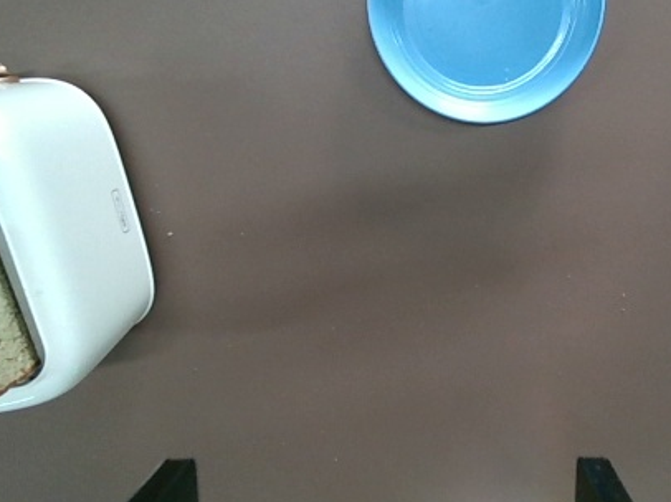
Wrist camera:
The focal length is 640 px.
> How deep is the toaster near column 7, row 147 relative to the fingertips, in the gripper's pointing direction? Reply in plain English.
Approximately 25.6 cm.
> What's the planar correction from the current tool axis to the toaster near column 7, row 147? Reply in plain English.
Go 26.5 cm to the left and 9.3 cm up.
